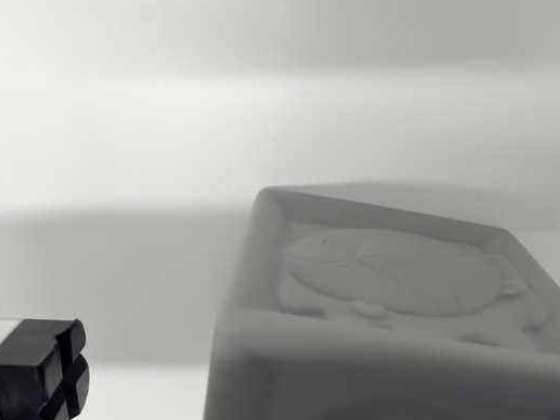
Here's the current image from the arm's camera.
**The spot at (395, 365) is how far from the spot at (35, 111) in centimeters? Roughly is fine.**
9 cm

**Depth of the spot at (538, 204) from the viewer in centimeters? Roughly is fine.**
11 cm

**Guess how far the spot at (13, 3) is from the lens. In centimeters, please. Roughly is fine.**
11 cm

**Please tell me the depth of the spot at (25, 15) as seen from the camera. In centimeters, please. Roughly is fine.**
11 cm

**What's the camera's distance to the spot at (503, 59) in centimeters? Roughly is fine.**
10 cm

